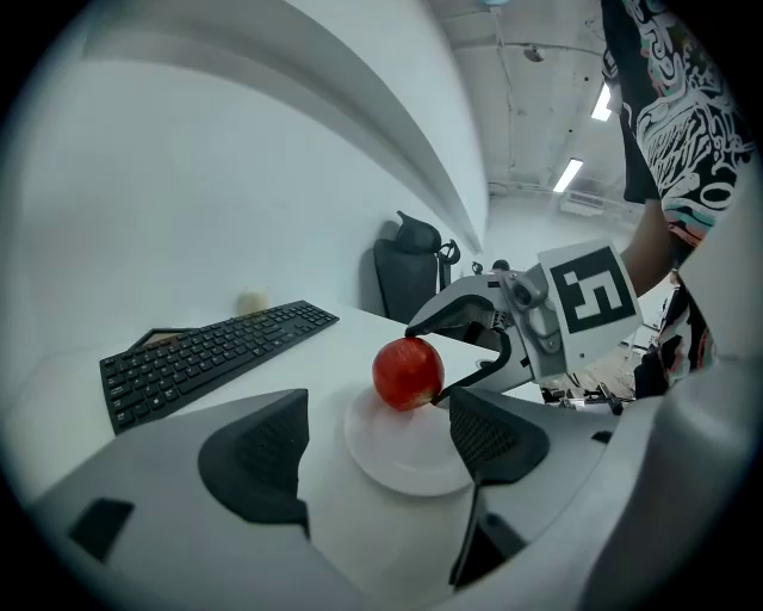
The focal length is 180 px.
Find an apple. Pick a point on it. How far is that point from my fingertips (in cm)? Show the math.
Where the fingertips would meet: pixel (394, 386), depth ≈ 11.0 cm
Apple: pixel (405, 374), depth ≈ 15.8 cm
Ahead = object depth - fingertip depth = 15.8 - 11.0 = 4.8 cm
Right of the fingertips ≈ 1.4 cm
Down from the fingertips ≈ 1.1 cm
Total distance = sqrt(ahead^2 + right^2 + down^2) = sqrt(4.8^2 + 1.4^2 + 1.1^2) = 5.1 cm
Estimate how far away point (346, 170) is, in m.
0.53
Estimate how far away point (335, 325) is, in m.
0.44
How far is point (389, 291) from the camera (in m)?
0.75
